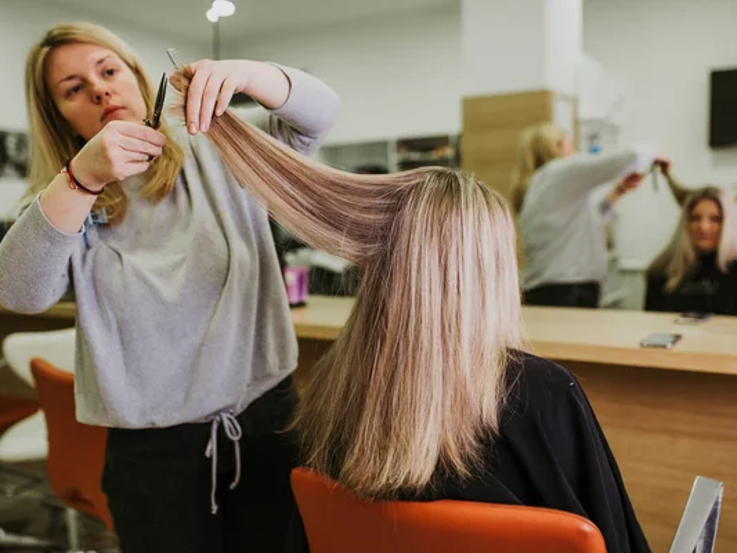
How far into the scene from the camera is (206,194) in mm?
1003

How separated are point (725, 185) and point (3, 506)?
3.01m

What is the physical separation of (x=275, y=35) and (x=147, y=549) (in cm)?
142

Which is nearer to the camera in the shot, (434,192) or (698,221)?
(434,192)

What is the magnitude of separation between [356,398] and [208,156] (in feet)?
1.48

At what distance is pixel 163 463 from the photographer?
3.22ft

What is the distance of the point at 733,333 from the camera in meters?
1.46

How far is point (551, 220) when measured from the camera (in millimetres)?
2468

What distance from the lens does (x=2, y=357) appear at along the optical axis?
267cm

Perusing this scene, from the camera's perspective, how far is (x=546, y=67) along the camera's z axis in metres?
2.83

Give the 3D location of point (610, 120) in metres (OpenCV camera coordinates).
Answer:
(1.30, -0.84, 3.61)

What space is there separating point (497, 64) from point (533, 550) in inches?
103

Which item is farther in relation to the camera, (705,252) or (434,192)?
(705,252)

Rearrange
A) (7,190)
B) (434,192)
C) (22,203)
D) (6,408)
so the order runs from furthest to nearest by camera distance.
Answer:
(7,190), (6,408), (22,203), (434,192)

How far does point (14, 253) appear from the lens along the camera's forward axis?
0.81 m

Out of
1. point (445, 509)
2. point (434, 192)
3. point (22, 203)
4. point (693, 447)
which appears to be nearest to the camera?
point (445, 509)

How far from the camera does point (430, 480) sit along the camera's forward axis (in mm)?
753

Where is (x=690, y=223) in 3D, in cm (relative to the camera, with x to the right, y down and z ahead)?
(105, -17, 219)

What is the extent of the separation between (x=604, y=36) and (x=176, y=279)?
3523 mm

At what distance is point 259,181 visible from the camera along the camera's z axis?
811 mm

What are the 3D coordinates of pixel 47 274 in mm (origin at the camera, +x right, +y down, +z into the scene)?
(-406, -3, 837)

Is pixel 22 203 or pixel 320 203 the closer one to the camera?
pixel 320 203

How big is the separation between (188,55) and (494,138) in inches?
83.7
